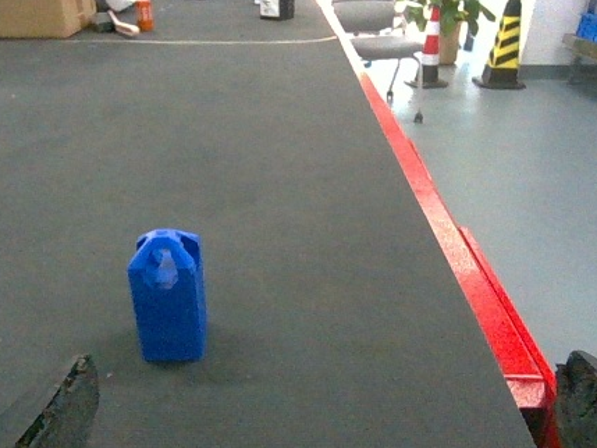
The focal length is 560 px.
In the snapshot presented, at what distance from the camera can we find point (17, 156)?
75.9 centimetres

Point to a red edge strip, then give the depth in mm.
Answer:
[452,255], 557 mm

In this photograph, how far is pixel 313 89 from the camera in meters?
1.069

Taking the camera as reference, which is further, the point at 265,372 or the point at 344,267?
the point at 344,267

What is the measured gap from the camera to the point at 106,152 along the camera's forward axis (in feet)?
2.569

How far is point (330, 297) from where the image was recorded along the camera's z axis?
1.577 ft

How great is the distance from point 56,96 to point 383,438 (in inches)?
35.63

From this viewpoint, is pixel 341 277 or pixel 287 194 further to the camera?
pixel 287 194

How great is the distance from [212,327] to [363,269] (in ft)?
0.525

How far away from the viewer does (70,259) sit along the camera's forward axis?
0.527 m

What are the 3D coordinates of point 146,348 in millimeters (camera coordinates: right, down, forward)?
(-109, 90, 395)

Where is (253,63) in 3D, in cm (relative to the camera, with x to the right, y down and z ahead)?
(-9.9, -35.6, 124.5)

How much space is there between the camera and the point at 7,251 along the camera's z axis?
0.538 metres

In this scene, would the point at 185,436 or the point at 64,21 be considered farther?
the point at 64,21

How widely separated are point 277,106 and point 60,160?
0.387 metres

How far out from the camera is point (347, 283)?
1.647ft

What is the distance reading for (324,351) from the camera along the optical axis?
418 millimetres

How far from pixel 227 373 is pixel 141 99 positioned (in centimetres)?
73.2
